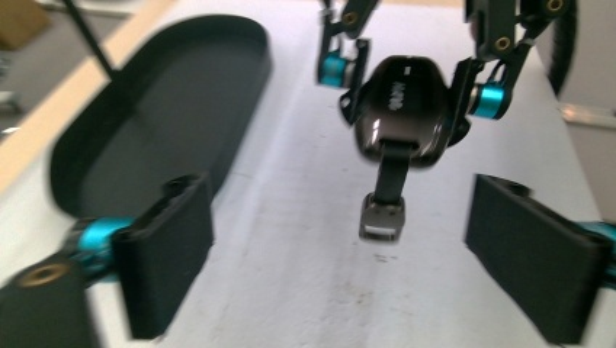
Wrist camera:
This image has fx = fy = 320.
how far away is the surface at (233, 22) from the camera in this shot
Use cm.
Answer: 39.2
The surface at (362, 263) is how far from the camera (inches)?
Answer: 8.8
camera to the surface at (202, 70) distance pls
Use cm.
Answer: 37.4
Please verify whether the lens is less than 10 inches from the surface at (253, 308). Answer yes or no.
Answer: yes
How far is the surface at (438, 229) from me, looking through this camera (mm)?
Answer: 237
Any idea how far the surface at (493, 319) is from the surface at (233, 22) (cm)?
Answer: 40.2
